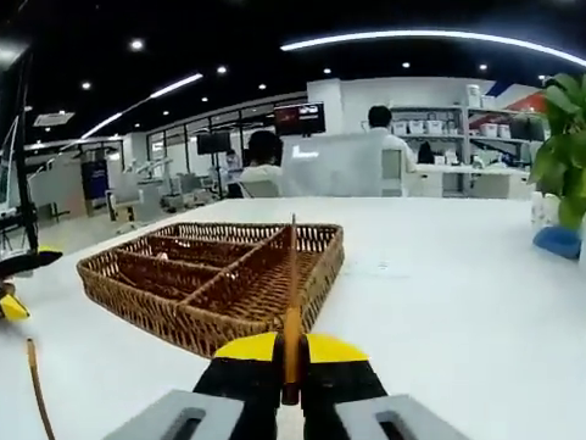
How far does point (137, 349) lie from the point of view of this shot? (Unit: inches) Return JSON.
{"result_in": 8.0}
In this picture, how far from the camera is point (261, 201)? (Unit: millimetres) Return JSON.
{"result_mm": 1006}
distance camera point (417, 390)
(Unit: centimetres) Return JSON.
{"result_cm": 14.7}
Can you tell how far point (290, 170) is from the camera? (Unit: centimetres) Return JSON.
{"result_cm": 110.6}
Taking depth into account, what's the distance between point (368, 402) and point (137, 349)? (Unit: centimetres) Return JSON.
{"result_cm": 24.3}
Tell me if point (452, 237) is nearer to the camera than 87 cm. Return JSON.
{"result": true}
